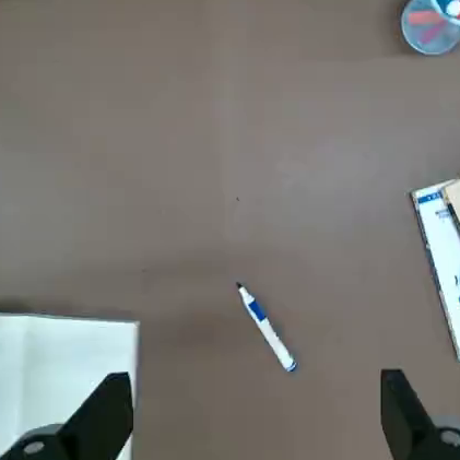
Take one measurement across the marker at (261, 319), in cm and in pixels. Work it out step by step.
True size: about 13.5 cm
Edges: (238, 283), (293, 370)
Size in pixels = sqrt((293 - 238)^2 + (370 - 283)^2) = 103 px
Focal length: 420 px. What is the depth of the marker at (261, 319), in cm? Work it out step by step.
Distance = focal length * true size / size in pixels = 420 * 13.5 / 103 = 55.0 cm
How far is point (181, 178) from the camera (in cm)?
55.8
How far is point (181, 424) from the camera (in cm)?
56.4
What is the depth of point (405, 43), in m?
0.564
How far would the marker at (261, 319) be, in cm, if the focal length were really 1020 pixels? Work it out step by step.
Distance = focal length * true size / size in pixels = 1020 * 13.5 / 103 = 133.7 cm
